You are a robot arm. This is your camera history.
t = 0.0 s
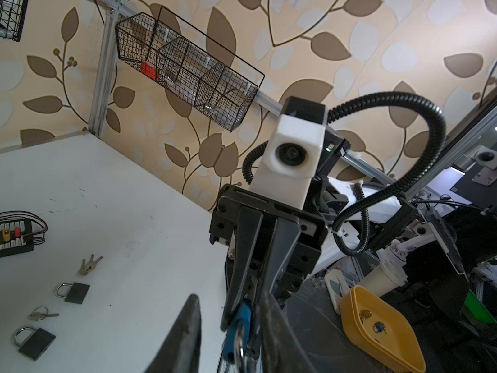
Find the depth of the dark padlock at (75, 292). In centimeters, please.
~36 centimeters
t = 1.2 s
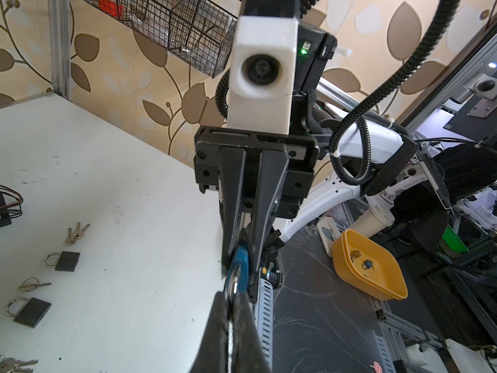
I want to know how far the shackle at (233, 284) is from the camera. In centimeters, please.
~10 centimeters
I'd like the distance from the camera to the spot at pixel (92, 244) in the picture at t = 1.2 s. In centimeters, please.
~40 centimeters
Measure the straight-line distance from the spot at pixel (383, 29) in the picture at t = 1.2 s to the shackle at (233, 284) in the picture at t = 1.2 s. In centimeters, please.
~69 centimeters
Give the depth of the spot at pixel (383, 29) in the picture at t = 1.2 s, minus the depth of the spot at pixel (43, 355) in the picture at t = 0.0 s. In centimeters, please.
25 centimeters
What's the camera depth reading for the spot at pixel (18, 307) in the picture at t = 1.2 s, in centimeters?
~29 centimeters
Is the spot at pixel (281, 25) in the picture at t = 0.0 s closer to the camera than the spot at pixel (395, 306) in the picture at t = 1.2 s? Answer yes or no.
yes
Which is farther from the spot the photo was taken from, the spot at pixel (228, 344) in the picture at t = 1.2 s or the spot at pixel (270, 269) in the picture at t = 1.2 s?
the spot at pixel (270, 269) in the picture at t = 1.2 s
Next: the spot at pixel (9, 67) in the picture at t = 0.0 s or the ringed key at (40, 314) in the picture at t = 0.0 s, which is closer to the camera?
the ringed key at (40, 314) in the picture at t = 0.0 s
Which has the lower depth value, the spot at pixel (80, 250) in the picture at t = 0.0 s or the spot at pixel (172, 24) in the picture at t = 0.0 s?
the spot at pixel (80, 250) in the picture at t = 0.0 s
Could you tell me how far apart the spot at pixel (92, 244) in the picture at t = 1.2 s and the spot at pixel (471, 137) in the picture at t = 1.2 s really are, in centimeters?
~88 centimeters
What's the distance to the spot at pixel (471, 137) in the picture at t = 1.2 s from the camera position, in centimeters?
~54 centimeters
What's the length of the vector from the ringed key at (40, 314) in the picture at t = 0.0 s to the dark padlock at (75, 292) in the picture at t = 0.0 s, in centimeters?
~5 centimeters
